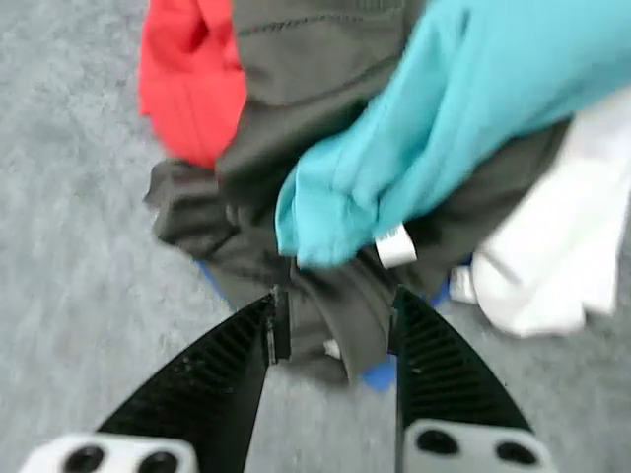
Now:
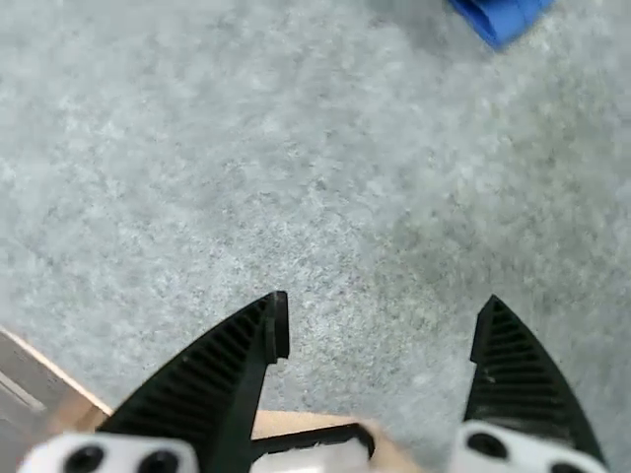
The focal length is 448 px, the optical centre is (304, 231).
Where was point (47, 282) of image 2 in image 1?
out of view
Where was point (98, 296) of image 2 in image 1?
out of view
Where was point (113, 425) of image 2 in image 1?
on the gripper
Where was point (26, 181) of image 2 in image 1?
out of view
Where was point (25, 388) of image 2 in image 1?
out of view
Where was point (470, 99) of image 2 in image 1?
hidden
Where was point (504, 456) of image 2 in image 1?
on the gripper
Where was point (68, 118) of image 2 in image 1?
out of view
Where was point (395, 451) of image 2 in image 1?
out of view
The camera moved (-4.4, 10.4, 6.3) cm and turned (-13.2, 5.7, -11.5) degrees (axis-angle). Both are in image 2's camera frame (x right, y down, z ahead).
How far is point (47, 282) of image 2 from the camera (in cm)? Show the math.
In image 1: out of view, so can't triangulate
Depth ≈ 20.4 cm
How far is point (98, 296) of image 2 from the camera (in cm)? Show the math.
In image 1: out of view, so can't triangulate
Depth ≈ 20.6 cm
